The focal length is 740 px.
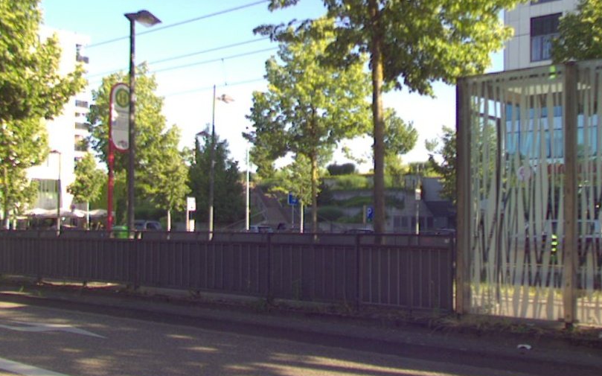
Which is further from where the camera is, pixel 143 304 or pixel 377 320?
pixel 143 304

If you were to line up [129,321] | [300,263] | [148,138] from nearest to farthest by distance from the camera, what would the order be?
1. [300,263]
2. [129,321]
3. [148,138]

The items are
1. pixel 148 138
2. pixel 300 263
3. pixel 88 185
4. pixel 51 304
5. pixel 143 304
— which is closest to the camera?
pixel 300 263

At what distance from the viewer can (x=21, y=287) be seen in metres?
13.5

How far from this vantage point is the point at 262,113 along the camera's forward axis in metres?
25.9

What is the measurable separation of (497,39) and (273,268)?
411cm

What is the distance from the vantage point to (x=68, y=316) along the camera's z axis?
10939 millimetres

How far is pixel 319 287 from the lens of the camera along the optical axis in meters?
9.37

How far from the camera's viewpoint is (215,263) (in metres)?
10.6

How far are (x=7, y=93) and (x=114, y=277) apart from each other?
20.9 feet

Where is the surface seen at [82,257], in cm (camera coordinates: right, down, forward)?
(-373, 116, 1263)

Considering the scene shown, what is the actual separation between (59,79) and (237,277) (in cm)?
766

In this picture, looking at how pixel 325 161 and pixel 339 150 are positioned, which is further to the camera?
pixel 325 161

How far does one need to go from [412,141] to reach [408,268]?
2459 inches

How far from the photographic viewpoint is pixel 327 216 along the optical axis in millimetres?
61253

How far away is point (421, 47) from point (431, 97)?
2.37 ft

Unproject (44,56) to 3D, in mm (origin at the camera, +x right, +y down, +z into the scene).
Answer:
(-5642, -2795, 16325)

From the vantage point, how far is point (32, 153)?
124 ft

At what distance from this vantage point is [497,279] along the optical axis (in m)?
8.62

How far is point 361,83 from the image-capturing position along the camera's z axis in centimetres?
2430

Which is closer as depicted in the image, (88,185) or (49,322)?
(49,322)

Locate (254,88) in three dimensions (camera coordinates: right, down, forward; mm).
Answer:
(-1486, -3023, 23484)

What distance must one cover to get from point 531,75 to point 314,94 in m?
15.5
